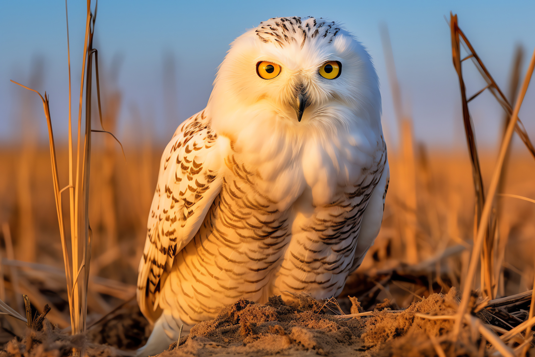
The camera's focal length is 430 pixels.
How long do you think the dry grass stalk at pixel (473, 156) is?
roughly 35.0 cm
Could you tell me the width of the dry grass stalk at pixel (473, 156)?
roughly 0.8 cm
Find the depth of the dry grass stalk at pixel (473, 156).
roughly 53.6 cm
